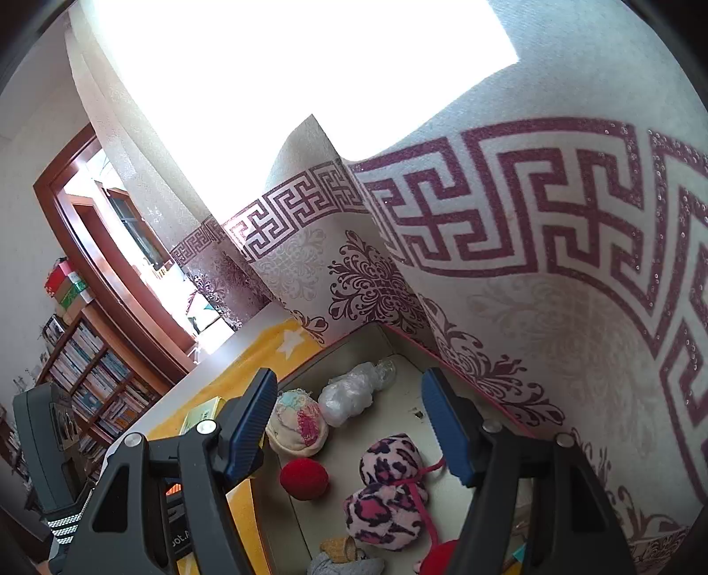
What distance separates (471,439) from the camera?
69mm

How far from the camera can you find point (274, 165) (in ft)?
0.697

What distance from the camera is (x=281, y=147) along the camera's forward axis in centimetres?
19.7

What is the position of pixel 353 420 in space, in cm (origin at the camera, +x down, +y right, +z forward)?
(12.3, 0.5, 26.3)

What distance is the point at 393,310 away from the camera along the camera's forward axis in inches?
11.11

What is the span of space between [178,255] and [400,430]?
57.3 cm

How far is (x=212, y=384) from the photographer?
1.575ft

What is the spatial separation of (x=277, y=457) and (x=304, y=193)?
27.5cm

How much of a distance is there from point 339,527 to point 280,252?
0.849 feet

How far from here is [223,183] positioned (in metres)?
0.209

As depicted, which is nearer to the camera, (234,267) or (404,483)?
(404,483)

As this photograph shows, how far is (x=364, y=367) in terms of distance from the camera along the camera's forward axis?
265mm

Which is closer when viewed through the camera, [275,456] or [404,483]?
[404,483]

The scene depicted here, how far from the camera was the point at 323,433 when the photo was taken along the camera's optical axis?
23.5 cm

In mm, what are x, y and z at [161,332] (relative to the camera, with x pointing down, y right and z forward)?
(226, -1375, 1647)

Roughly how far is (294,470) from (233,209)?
234 mm

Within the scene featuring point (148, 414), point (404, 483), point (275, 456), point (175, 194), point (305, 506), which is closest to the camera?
point (404, 483)

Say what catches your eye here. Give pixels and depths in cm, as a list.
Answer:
- red ball (304, 479): 18.6 cm
- pink leopard plush (390, 491): 14.9 cm
- pastel rolled sock (299, 423): 23.3 cm
